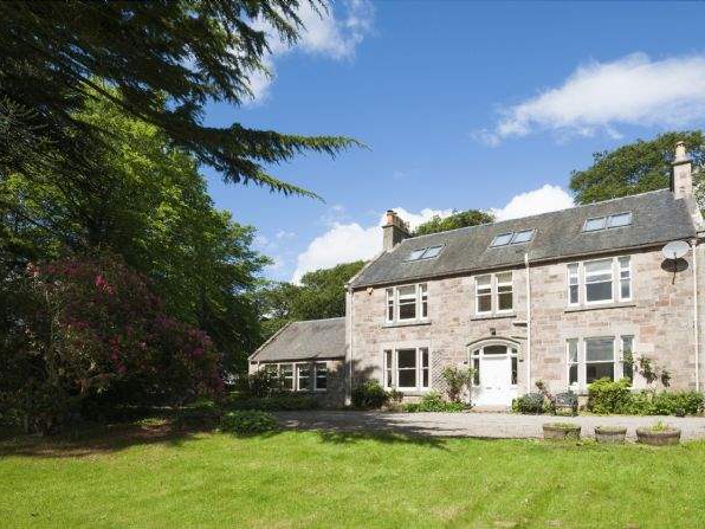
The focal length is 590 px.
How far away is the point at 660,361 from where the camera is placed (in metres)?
20.6

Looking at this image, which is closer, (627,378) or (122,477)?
(122,477)

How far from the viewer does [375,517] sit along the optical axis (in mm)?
8003

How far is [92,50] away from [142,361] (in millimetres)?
8883

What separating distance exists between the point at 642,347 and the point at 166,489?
17561 mm

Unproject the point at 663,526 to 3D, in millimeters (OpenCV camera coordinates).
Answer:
(3921, 3301, 7414)

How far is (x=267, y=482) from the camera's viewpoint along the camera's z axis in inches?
397

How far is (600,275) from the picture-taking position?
2248 centimetres

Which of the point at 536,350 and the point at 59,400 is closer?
the point at 59,400

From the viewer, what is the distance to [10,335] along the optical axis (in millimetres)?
15076

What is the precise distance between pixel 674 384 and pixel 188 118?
18160 millimetres

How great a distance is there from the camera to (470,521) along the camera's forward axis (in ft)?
25.6

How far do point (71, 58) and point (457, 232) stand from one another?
22.6m

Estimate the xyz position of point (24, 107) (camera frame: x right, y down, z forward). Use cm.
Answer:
(-599, -287, 1097)

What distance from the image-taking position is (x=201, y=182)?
3275cm

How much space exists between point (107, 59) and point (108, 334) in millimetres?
7777

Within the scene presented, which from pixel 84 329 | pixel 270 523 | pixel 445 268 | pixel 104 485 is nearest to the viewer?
pixel 270 523

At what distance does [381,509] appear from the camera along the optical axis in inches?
329

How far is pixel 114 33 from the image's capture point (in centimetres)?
790

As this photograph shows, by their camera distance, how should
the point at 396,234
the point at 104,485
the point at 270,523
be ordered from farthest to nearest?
1. the point at 396,234
2. the point at 104,485
3. the point at 270,523

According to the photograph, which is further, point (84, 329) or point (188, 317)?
point (188, 317)

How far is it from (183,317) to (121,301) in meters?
11.6

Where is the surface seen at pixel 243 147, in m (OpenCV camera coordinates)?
(-1.96, -2.10, 10.69)
